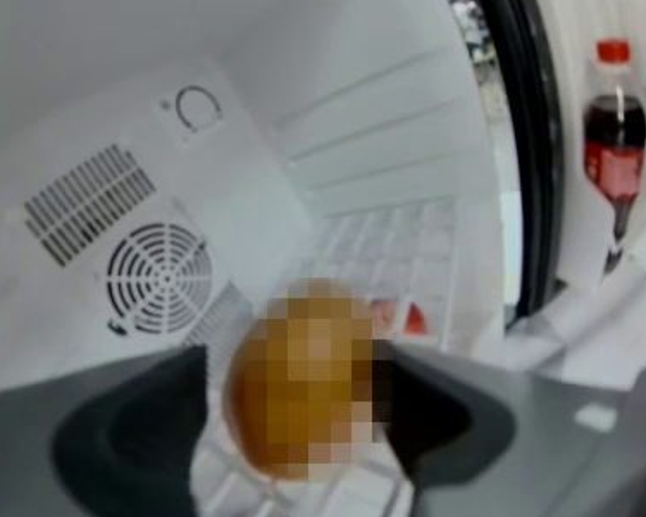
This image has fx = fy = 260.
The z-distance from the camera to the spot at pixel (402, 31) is 13.9 centimeters.
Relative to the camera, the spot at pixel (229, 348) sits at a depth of 21.5 centimeters.
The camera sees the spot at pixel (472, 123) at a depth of 17.1 centimeters.
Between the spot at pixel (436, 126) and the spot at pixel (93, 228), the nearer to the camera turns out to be the spot at pixel (93, 228).
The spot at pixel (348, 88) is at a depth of 18.3 centimeters.
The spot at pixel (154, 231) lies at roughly 16.2 centimeters from the camera.
